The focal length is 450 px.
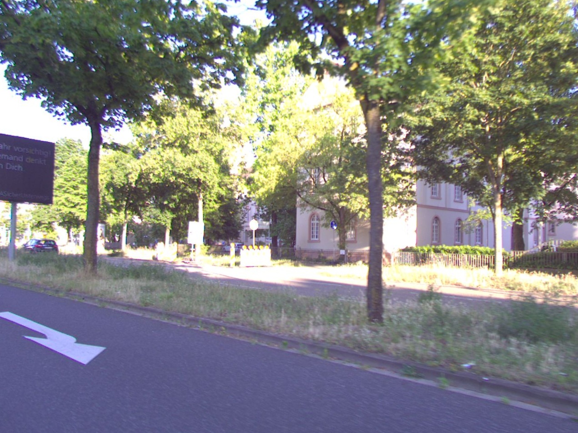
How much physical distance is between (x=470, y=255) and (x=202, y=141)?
28.9m

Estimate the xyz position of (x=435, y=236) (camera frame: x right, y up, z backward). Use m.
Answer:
(12.50, -1.62, -37.79)

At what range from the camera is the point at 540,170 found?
16.2 m

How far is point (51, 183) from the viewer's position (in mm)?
20808

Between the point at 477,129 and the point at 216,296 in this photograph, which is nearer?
the point at 216,296

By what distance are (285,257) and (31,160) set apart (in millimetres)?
19253

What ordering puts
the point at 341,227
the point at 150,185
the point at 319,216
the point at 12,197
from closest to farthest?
the point at 12,197, the point at 341,227, the point at 319,216, the point at 150,185

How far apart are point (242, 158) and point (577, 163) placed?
2623 cm

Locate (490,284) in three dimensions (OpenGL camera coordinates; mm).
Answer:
(7416, -2437, -16134)

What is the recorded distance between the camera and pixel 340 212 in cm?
3097

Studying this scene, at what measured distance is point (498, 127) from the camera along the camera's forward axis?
17121mm

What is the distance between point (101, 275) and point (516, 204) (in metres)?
15.1

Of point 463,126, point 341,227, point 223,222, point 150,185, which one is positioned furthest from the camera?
point 223,222

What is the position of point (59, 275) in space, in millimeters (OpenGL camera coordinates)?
(-7235, -1825, -14903)

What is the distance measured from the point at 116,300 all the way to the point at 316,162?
19.6 m

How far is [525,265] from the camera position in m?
20.6

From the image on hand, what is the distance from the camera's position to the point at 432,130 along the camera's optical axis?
61.2 feet

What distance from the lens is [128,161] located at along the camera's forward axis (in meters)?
38.9

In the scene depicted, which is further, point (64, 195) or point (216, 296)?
point (64, 195)

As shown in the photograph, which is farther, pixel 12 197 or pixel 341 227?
pixel 341 227

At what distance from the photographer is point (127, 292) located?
1041cm

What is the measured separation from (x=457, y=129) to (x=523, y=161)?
5.07 metres

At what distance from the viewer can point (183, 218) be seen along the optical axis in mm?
51284
